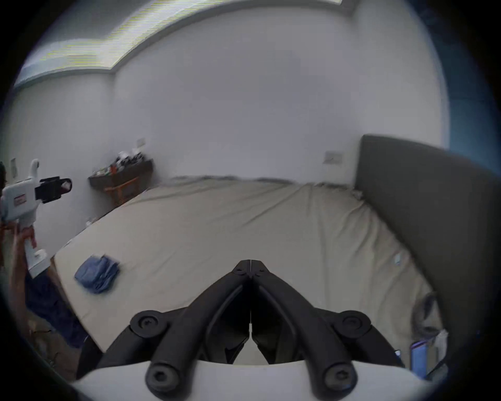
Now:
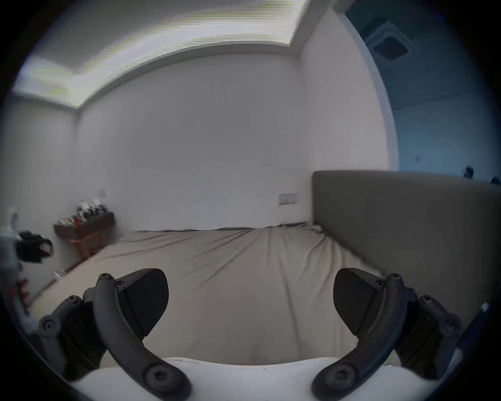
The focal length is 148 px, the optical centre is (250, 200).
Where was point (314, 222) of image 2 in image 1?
[355, 187]
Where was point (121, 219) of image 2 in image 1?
[160, 165]
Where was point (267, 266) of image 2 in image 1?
[306, 219]
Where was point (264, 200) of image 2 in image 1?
[308, 156]
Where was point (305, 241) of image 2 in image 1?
[345, 203]
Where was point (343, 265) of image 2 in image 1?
[378, 236]
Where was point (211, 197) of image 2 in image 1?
[254, 146]
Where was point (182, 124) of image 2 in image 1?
[226, 74]
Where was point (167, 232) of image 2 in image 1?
[205, 179]
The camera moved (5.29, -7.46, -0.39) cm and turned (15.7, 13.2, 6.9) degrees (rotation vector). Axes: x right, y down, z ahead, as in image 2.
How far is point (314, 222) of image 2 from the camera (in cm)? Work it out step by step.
Same point in image 1: (355, 187)
Lens distortion: too large to triangulate
Estimated depth: about 134.1 cm
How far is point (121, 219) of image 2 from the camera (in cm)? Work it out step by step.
Same point in image 1: (160, 165)
Lens distortion: too large to triangulate
Estimated depth: about 132.4 cm
